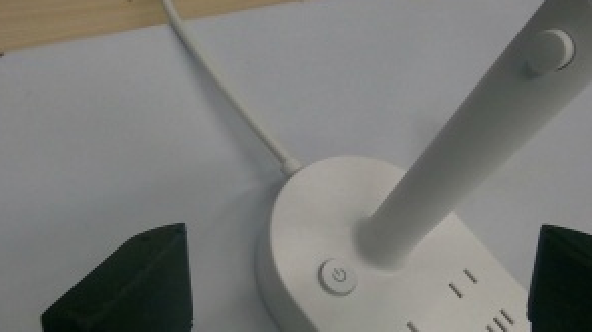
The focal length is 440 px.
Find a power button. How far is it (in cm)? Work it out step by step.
Position in the image: (339, 276)
Edge pixels: (322, 263), (351, 291)
Span in pixels = √((351 - 322)² + (291 - 263)²) = 40 px
Real span ≈ 1.6 cm
Distance = focal length × real span / span in pixels = 440 × 1.6 / 40 = 17.6 cm
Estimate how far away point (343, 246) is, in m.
0.186
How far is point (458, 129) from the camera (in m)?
0.128
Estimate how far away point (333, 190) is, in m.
0.200
